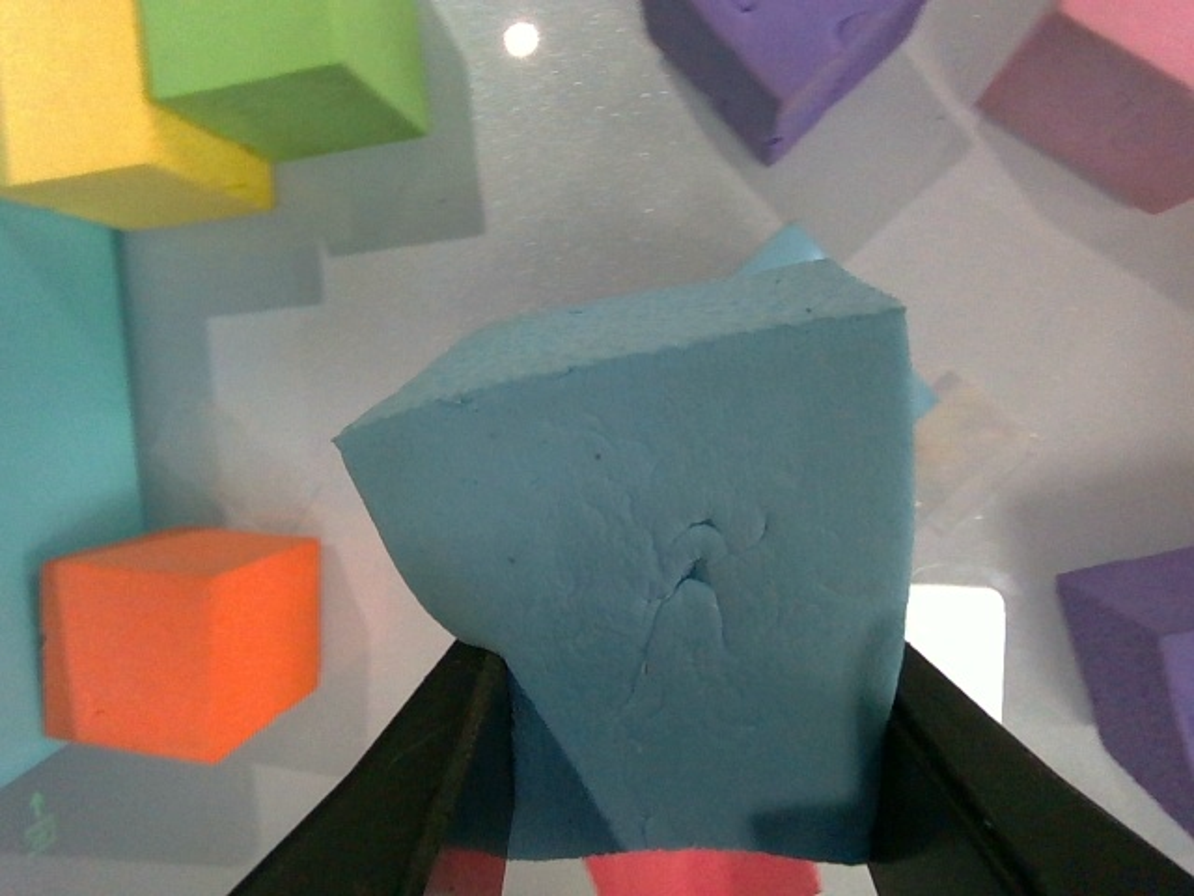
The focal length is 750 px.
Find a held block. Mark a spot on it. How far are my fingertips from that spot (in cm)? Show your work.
Where the fingertips would meet: pixel (661, 615), depth ≈ 10.2 cm
Held block: pixel (653, 581), depth ≈ 8.1 cm
Forward = object depth − fingertip depth = 8.1 − 10.2 = -2.1 cm
Right of the fingertips ≈ -0.3 cm
Down from the fingertips ≈ -0.8 cm
Straight-line distance = √(forward² + right² + down²) = √((-2.1)² + (-0.3)² + (-0.8)²) = 2.3 cm
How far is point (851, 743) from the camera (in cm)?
8.2
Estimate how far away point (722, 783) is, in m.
0.085
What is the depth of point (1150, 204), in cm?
21.9
